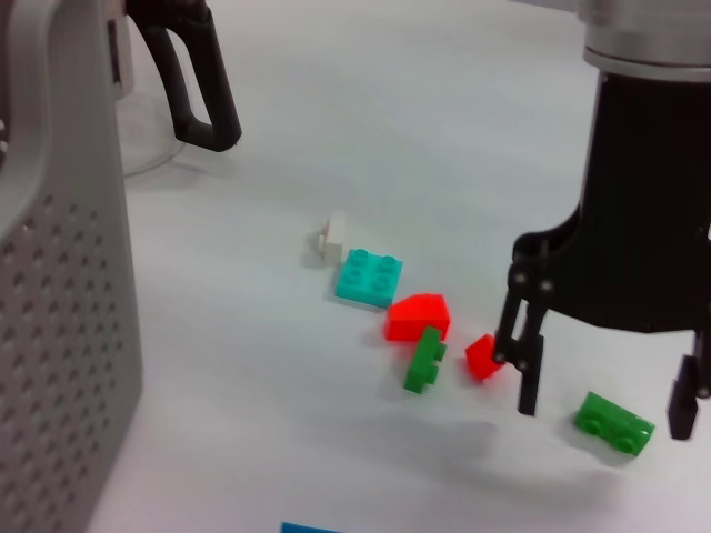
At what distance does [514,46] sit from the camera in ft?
2.022

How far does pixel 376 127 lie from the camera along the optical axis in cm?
49.2

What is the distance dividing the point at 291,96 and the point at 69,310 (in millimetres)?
343

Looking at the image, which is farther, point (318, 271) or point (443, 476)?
point (318, 271)

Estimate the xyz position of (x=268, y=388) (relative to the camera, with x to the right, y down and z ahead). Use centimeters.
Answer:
(-3.7, 5.5, 31.5)

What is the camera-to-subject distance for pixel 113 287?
0.234m

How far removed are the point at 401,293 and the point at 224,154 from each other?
0.531 feet

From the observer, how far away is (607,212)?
0.224 meters

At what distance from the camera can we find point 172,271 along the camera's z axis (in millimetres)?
364

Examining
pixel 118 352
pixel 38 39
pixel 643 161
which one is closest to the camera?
pixel 38 39

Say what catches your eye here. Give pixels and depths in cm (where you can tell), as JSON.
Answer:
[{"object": "black handle", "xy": [194, 78]}, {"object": "green block", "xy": [613, 422], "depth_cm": 30.6}]

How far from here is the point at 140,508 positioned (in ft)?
0.877

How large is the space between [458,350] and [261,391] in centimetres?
10.2

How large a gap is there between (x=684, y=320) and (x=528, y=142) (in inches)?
11.34

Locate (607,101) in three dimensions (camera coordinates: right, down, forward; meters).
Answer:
(0.079, -0.052, 0.208)

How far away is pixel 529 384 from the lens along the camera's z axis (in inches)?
11.31

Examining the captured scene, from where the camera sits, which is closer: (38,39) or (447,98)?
(38,39)

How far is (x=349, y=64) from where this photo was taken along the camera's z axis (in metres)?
0.557
